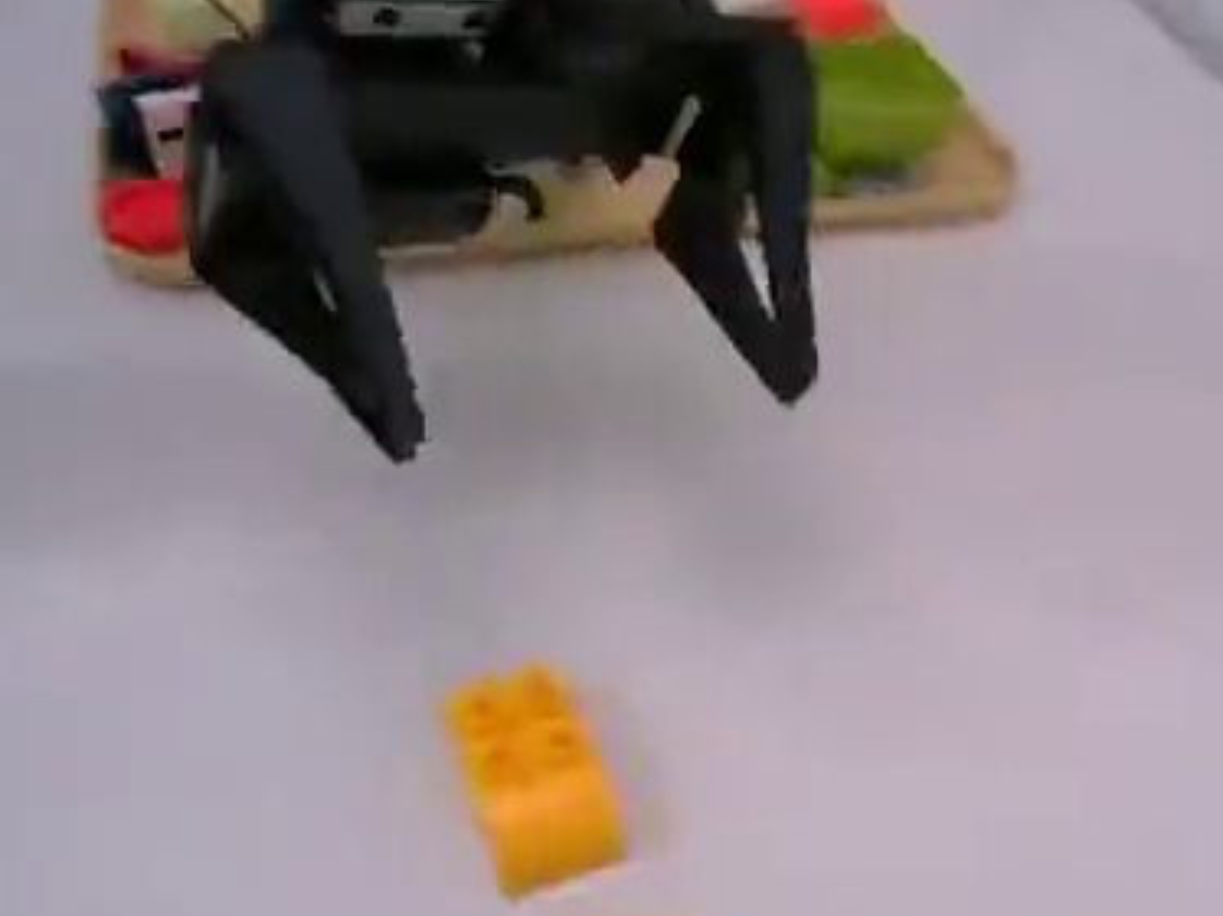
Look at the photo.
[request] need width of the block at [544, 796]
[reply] ~32 millimetres.
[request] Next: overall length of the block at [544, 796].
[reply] ~56 millimetres.
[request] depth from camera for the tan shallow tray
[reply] ~571 millimetres.
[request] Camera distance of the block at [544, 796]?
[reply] ~314 millimetres.
